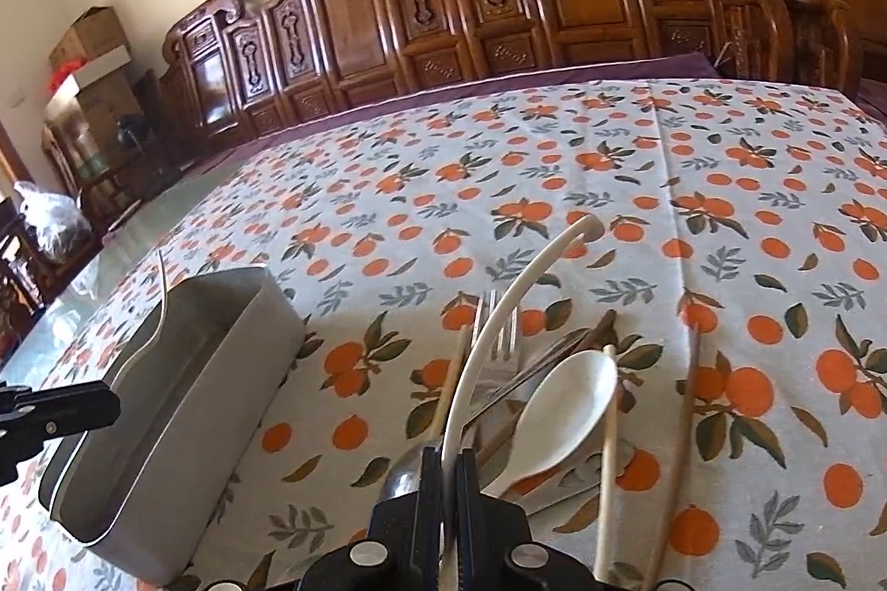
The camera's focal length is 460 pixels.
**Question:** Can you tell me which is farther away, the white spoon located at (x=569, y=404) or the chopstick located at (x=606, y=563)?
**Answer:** white spoon

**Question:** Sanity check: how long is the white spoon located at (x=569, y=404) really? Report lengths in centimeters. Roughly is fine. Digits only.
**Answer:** 7

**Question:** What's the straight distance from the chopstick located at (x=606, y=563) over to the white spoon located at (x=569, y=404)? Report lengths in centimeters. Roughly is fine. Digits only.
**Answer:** 7

